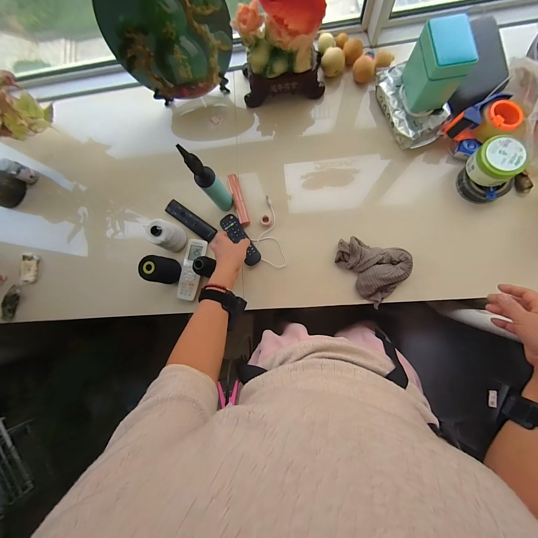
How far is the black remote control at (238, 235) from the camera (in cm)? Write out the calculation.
Opposite edges: (225, 216), (257, 263)
True size across the view ≈ 14.9 cm
Size in the image = √((257 − 225)² + (263 − 216)²) = 57 px
Focal length ≈ 250 px
Distance from the camera = focal length × true size ÷ size in the image = 250 × 14.9 ÷ 57 = 65.4 cm
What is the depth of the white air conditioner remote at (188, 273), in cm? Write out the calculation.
Opposite edges: (198, 239), (184, 300)
True size across the view ≈ 16.5 cm
Size in the image = √((198 − 184)² + (300 − 239)²) = 63 px
Distance from the camera = focal length × true size ÷ size in the image = 250 × 16.5 ÷ 63 = 65.5 cm
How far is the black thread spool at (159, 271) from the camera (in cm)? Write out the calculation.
Opposite edges: (138, 265), (180, 273)
True size across the view ≈ 10.6 cm
Size in the image = √((180 − 138)² + (273 − 265)²) = 43 px
Distance from the camera = focal length × true size ÷ size in the image = 250 × 10.6 ÷ 43 = 61.6 cm
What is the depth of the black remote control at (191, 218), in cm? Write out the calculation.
Opposite edges: (167, 204), (214, 237)
True size across the view ≈ 15.5 cm
Size in the image = √((214 − 167)² + (237 − 204)²) = 57 px
Distance from the camera = focal length × true size ÷ size in the image = 250 × 15.5 ÷ 57 = 68.0 cm
